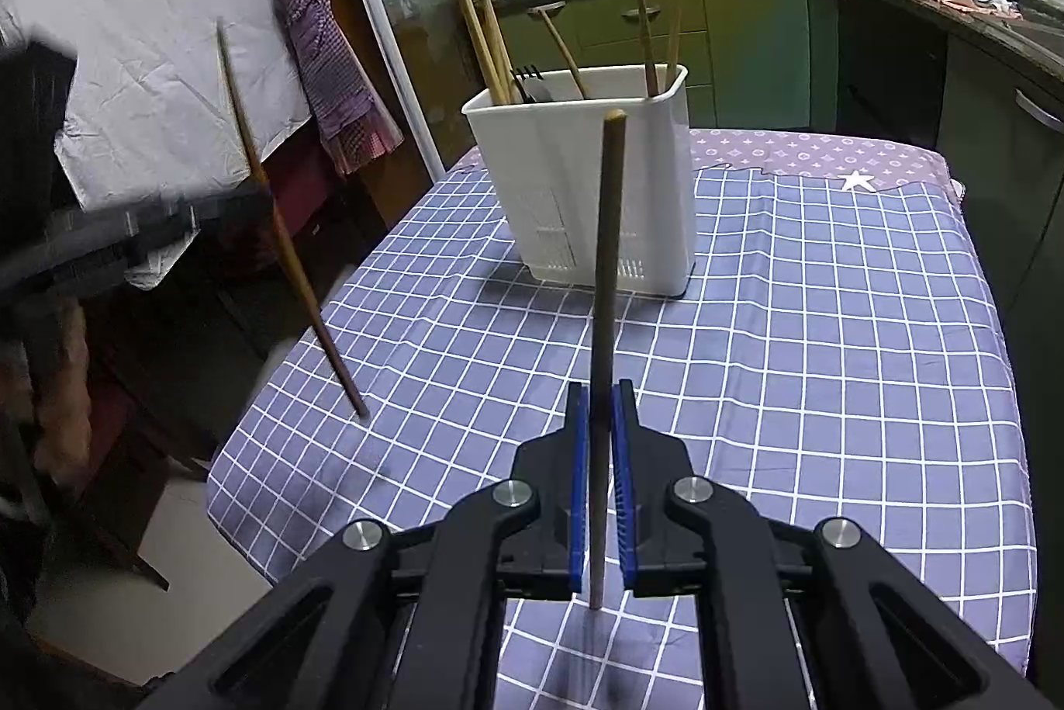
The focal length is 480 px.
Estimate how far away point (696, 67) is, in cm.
164.4
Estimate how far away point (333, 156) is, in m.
1.281
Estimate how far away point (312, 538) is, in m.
0.251
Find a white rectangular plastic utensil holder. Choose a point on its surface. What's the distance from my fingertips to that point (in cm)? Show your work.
Where the fingertips would meet: at (596, 417), depth ≈ 12.9 cm
White rectangular plastic utensil holder: at (541, 152), depth ≈ 29.7 cm
Ahead = object depth - fingertip depth = 29.7 - 12.9 = 16.8 cm
Right of the fingertips ≈ -3.3 cm
Down from the fingertips ≈ -12.2 cm
Distance = √(ahead² + right² + down²) = √(16.8² + (-3.3)² + (-12.2)²) = 21.0 cm
